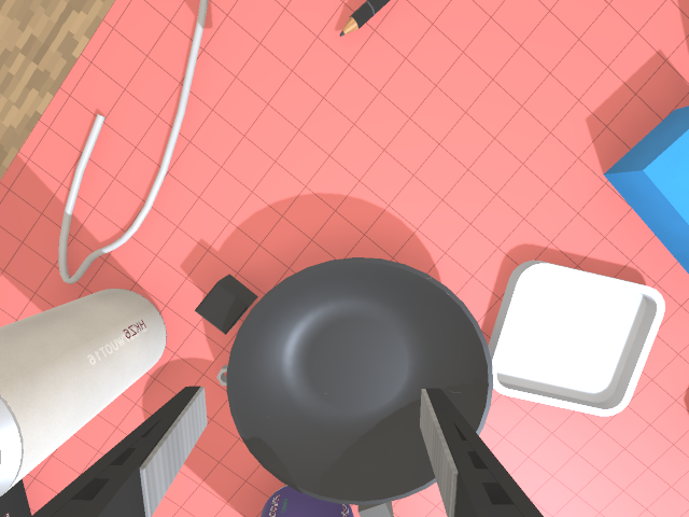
Q: Hey, which is nearer the camera, the spot at (213,416) or the block near (226,303)?
A: the block near (226,303)
Q: Hey, which is nearer the camera, the can near (69,371) or the spot at (345,302)?
A: the can near (69,371)
Q: is the camera less than 10 cm away from the bowl near (353,377)
(yes/no)
A: no
Q: Is the tray near (573,337) nearer than 50 cm to the camera or not? (yes/no)
A: yes
Q: Find the real distance, not the image one, between the bowl near (353,377) and the can near (69,371).
A: 16.7 cm
Q: Along the viewing direction, how far away is the nut near (222,376)?
A: 25.6 cm
